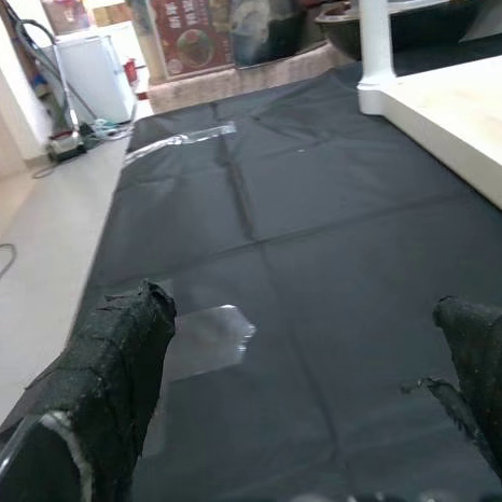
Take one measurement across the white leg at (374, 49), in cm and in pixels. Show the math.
Physical span: about 4.1 cm
Edges: (362, 49), (391, 49)
Span in the image = 391 - 362 = 29 px
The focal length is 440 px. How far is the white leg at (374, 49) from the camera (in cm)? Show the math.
Distance from the camera = focal length * physical span / span in the image = 440 * 4.1 / 29 = 62.2 cm
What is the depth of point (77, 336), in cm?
7.6
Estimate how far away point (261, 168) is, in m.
0.52
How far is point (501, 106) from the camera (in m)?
0.51
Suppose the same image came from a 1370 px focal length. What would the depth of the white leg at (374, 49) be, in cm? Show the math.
Distance from the camera = focal length * physical span / span in the image = 1370 * 4.1 / 29 = 193.7 cm
